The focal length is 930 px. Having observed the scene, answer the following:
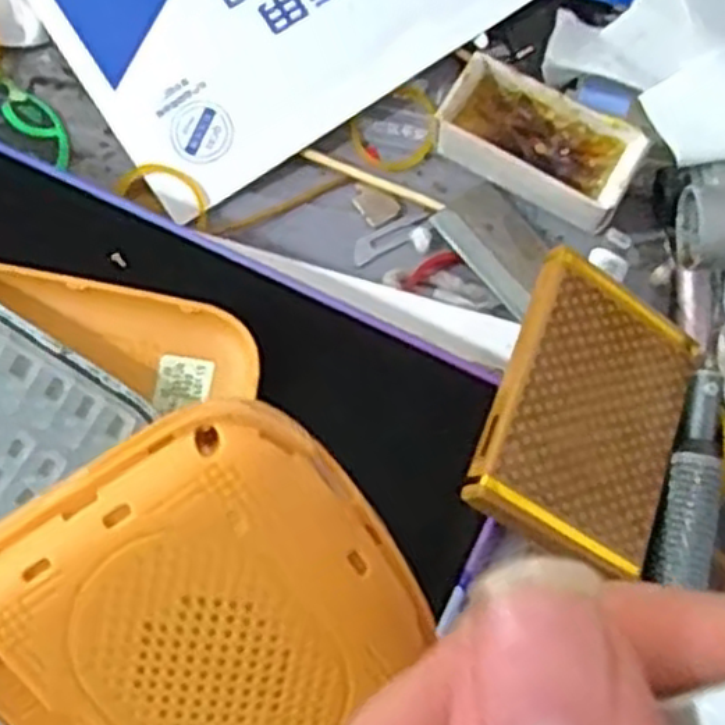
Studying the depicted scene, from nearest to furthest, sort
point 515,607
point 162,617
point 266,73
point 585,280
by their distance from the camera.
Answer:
point 515,607, point 162,617, point 585,280, point 266,73

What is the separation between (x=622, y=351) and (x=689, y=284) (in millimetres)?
36

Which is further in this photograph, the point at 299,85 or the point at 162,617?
the point at 299,85

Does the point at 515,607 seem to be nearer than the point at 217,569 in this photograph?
Yes

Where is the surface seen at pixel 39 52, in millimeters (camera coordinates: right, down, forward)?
(-84, -81, 248)

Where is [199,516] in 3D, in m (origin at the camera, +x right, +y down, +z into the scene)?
(-0.019, 0.018, 0.106)

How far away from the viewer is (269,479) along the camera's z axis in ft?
0.356

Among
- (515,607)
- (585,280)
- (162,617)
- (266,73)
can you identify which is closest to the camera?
(515,607)

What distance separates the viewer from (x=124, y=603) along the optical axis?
0.107 meters

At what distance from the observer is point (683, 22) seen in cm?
21.7

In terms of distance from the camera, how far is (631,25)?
0.724 ft

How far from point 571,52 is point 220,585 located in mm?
168

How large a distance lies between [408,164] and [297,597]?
15.3 centimetres

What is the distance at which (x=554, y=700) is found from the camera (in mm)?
86

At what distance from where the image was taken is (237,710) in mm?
113

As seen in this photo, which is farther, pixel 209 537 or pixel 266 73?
pixel 266 73

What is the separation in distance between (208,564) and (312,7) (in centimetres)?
17.3

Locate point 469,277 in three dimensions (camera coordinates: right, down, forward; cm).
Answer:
(2.6, -2.0, 22.7)

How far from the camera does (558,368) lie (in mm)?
192

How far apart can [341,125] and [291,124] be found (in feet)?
0.041

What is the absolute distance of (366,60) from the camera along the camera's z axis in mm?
238

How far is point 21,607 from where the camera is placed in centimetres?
10.5
